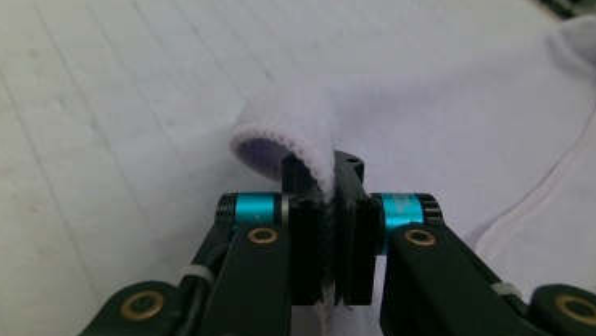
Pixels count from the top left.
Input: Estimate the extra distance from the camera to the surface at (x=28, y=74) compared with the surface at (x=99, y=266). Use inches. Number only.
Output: 1.0
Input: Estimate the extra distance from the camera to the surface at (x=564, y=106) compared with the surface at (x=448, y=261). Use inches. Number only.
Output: 7.7
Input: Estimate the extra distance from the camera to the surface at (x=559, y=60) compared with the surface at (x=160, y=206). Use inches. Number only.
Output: 7.2
